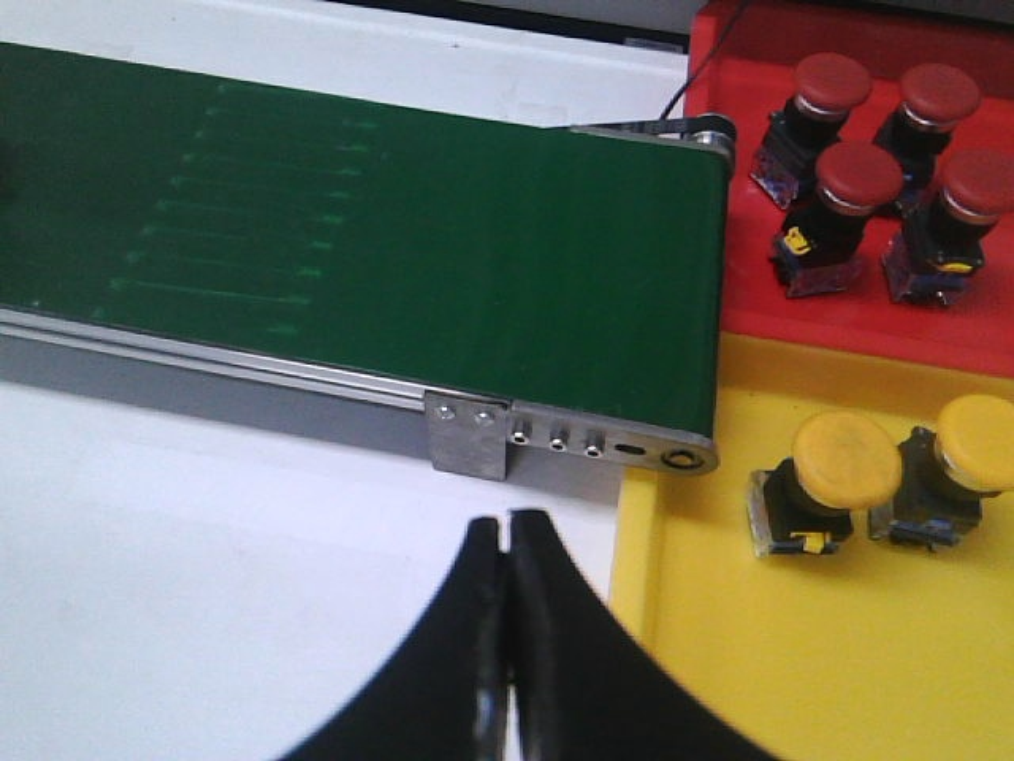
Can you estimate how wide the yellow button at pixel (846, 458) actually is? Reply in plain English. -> In reality, the yellow button at pixel (846, 458) is 36 millimeters wide.
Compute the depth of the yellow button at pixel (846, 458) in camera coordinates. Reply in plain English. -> The camera depth at the yellow button at pixel (846, 458) is 277 millimeters.
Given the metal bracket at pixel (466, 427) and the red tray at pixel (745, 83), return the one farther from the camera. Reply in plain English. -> Between the metal bracket at pixel (466, 427) and the red tray at pixel (745, 83), the object deeper in the scene is the red tray.
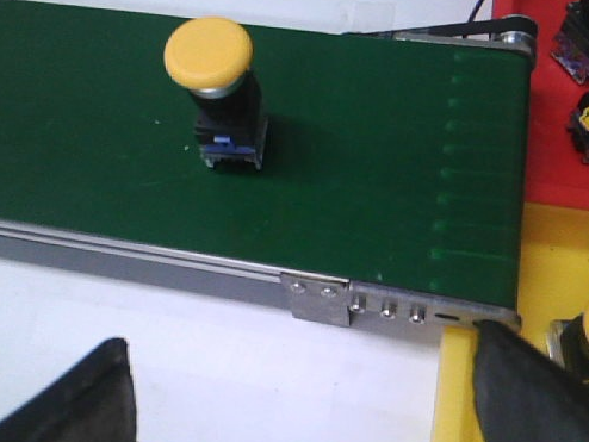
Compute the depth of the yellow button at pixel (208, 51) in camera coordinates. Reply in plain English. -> The camera depth at the yellow button at pixel (208, 51) is 248 millimeters.
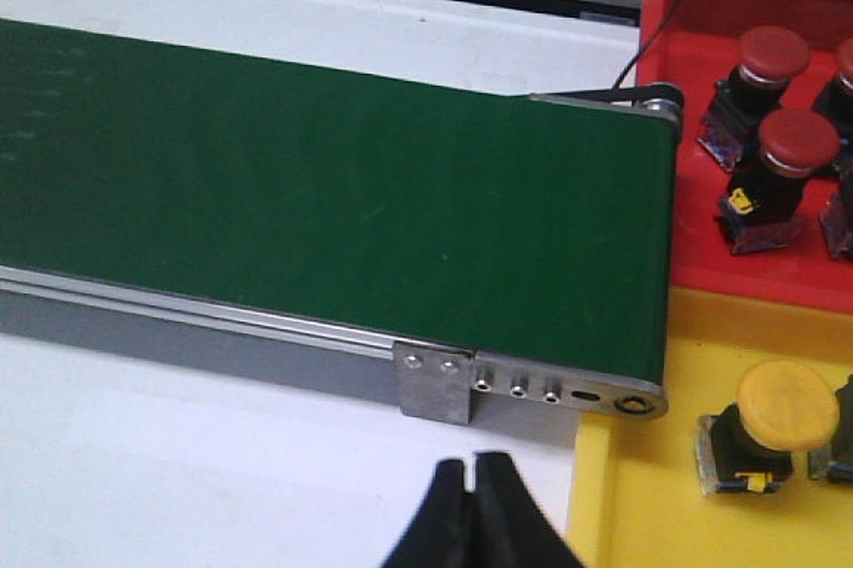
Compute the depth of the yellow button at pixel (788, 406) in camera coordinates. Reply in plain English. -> The camera depth at the yellow button at pixel (788, 406) is 276 millimeters.
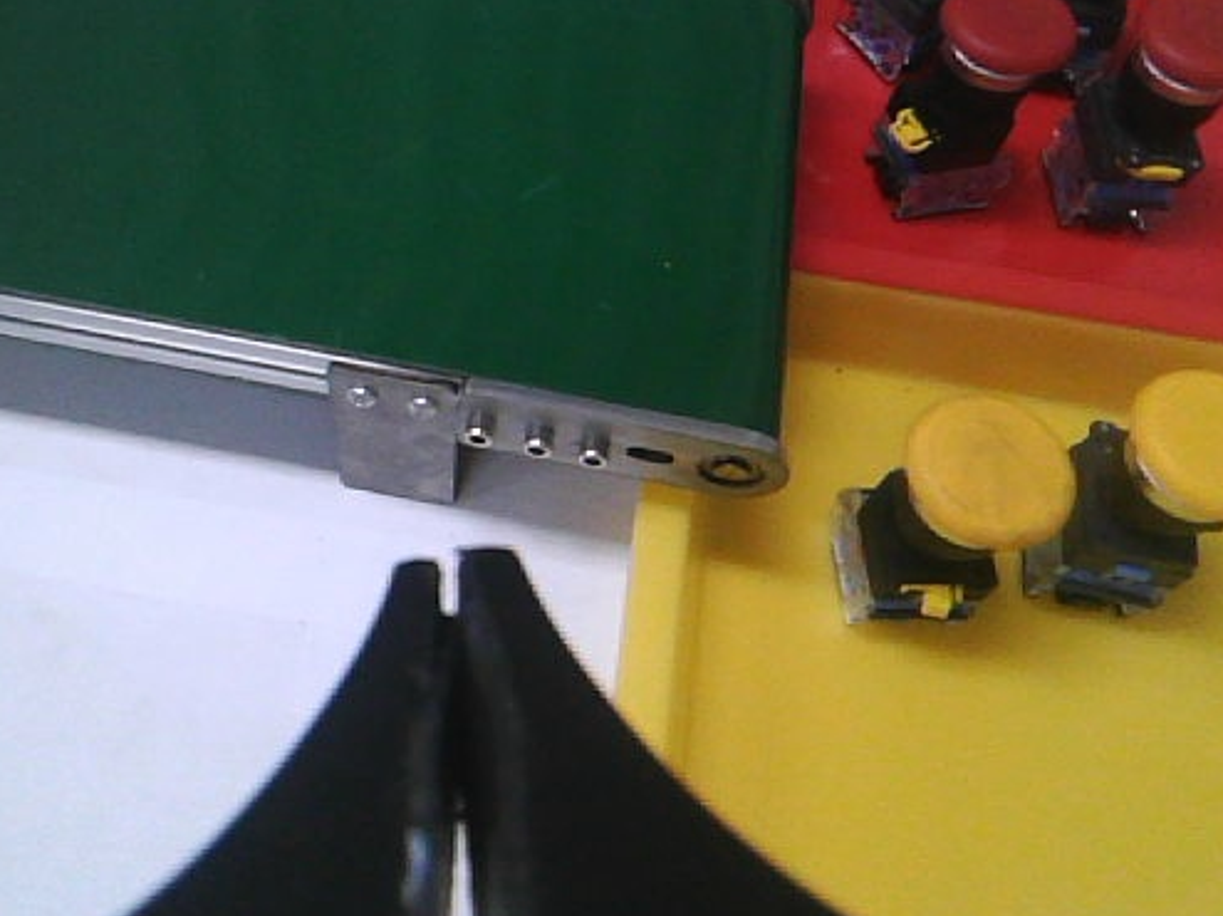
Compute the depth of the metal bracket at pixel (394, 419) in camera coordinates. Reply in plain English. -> The camera depth at the metal bracket at pixel (394, 419) is 313 millimeters.
